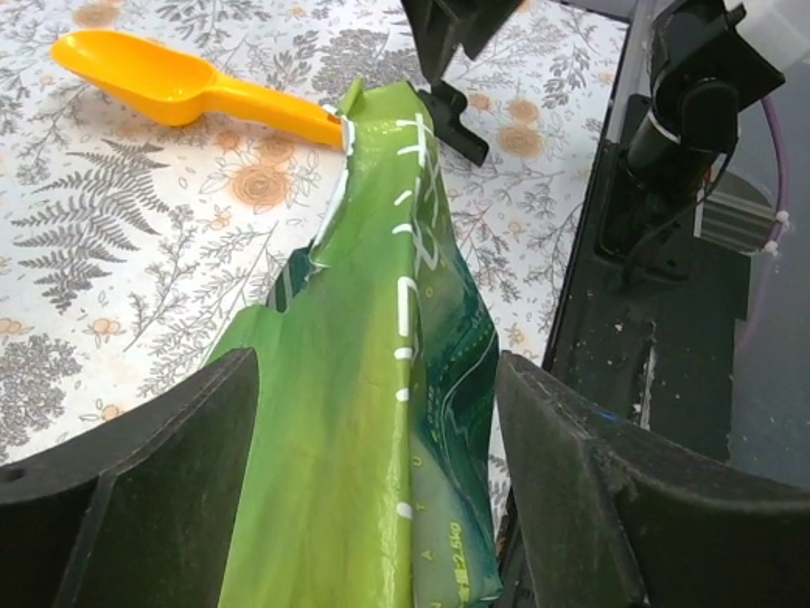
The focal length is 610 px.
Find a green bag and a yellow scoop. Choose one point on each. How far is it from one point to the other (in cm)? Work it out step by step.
Green bag: pixel (380, 414), depth ≈ 16.1 cm
Yellow scoop: pixel (162, 83), depth ≈ 45.5 cm
Difference across the image ≈ 25.1 cm
Depth difference = 45.5 − 16.1 = 29.4 cm
Straight-line distance = √(difference across the image² + depth difference²) = √(25.1² + 29.4²) = 38.7 cm
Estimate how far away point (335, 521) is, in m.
0.162
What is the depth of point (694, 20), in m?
0.389
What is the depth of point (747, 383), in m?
0.404
